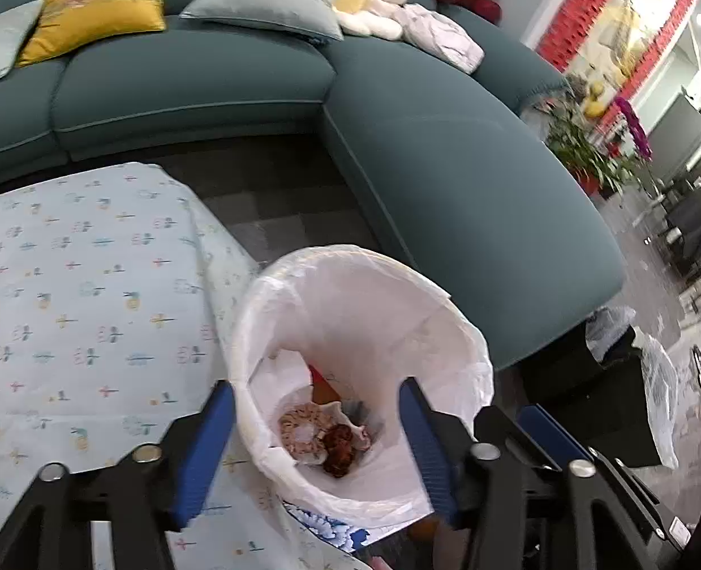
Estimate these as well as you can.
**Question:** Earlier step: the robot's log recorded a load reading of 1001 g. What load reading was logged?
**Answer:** The logged load reading was 1001 g.

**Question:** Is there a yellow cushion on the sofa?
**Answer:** Yes, a yellow cushion is on the sofa.

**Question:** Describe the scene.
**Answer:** The camera looks down past gripper fingers into a round container lined with a white bag, with some crumpled items at the bottom. Around it are a table with a patterned cloth and a large curved sofa with cushions. Plants with flowers stand on the right, near a shiny floor.

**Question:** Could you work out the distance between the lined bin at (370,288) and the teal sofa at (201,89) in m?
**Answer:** 0.620

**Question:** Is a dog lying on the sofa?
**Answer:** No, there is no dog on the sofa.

